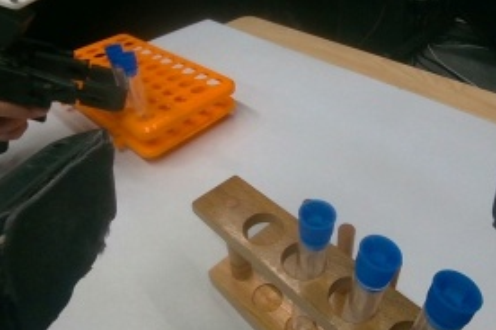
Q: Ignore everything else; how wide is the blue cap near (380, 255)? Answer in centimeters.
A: I'd say 1.7 centimeters.
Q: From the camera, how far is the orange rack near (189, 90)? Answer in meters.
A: 0.421 meters from the camera.
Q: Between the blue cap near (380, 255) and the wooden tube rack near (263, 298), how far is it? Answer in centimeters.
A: Around 12.8 centimeters.
